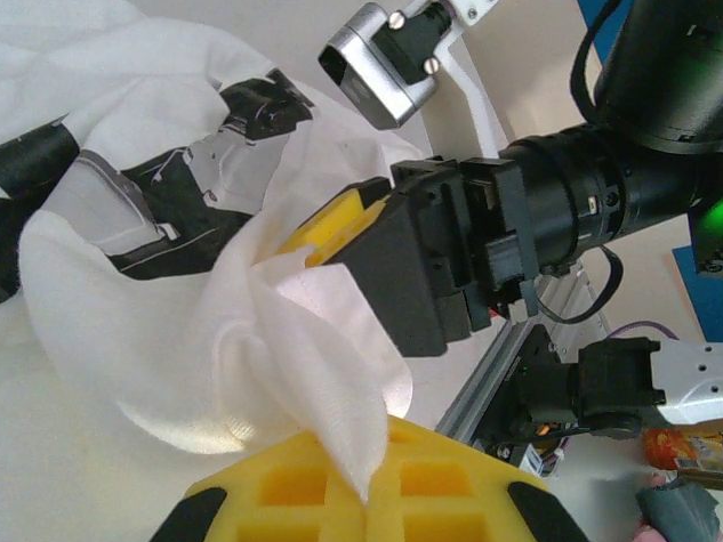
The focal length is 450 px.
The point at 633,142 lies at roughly 0.181 meters from the camera.
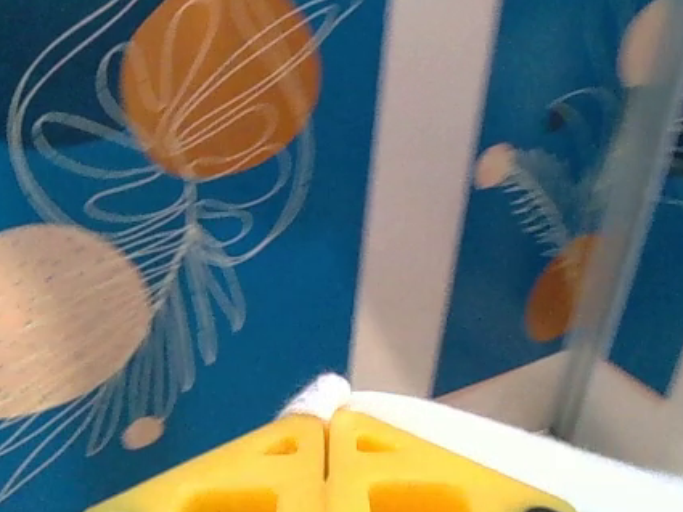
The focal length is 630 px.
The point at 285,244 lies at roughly 0.578 meters from the camera.
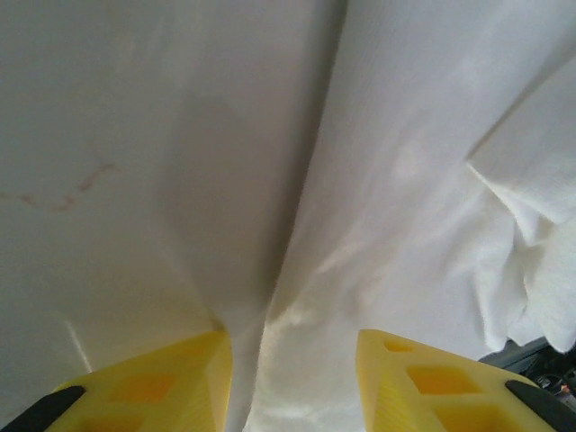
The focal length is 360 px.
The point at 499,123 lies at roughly 0.098 meters from the camera.
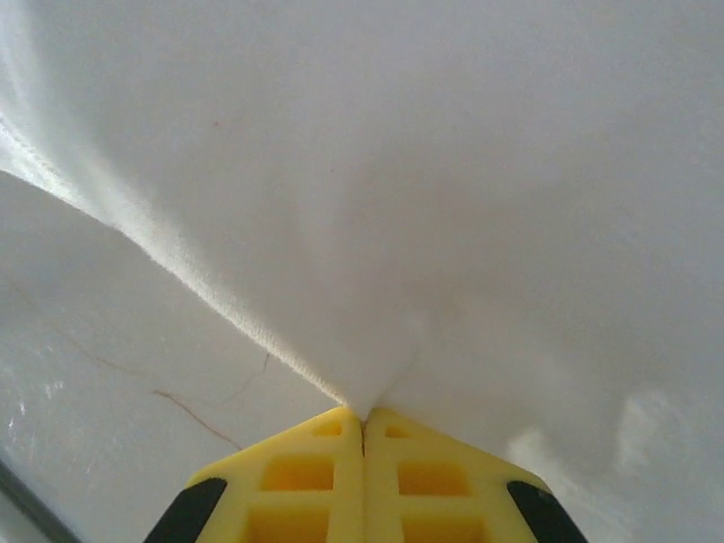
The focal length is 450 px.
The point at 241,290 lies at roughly 0.114 meters from the camera.
